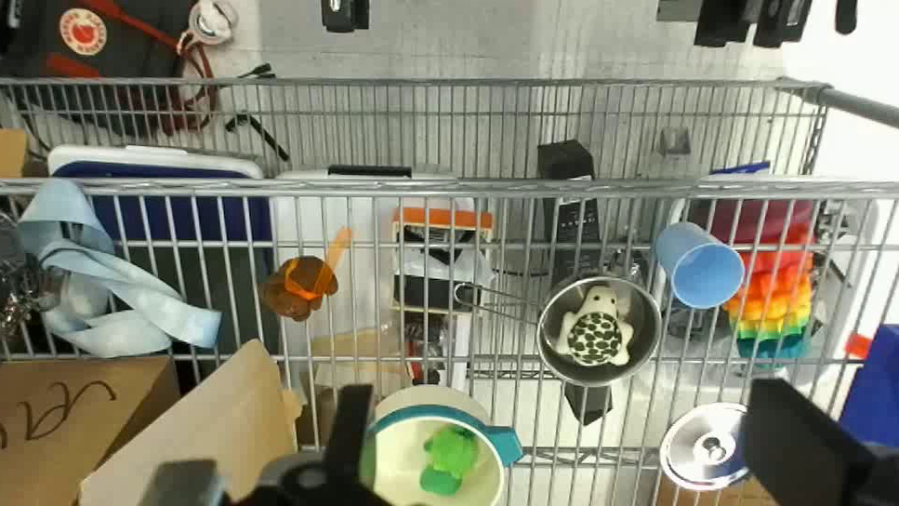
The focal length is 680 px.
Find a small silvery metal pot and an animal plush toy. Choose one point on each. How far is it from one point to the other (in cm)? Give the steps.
Small silvery metal pot: at (650, 326), depth ≈ 56.3 cm
Animal plush toy: at (598, 333), depth ≈ 57.0 cm
Offset in the image plane ≈ 4.2 cm
Depth offset = 57.0 - 56.3 = 0.7 cm
Total distance = √(offset in the image plane² + depth offset²) = √(4.2² + 0.7²) = 4.3 cm
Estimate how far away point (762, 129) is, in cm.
116.6
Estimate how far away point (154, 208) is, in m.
0.551
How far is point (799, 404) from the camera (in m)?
0.142
